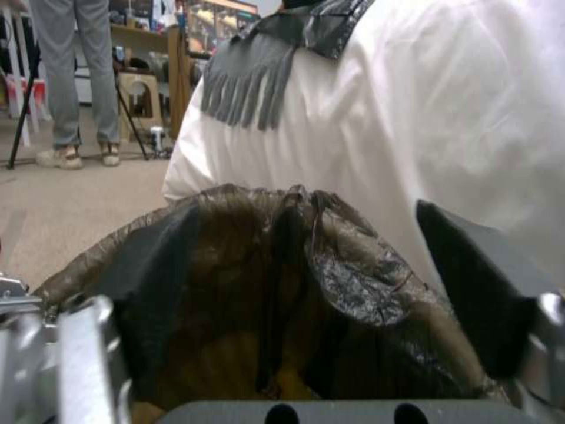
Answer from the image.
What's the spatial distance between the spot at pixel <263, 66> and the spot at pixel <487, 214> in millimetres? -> 384
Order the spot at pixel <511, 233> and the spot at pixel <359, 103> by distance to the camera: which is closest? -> spot at pixel <511, 233>
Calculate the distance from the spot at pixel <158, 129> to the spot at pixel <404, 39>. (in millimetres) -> 1866
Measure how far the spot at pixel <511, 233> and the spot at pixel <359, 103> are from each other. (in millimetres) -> 184
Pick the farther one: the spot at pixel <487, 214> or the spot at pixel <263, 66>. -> spot at pixel <263, 66>
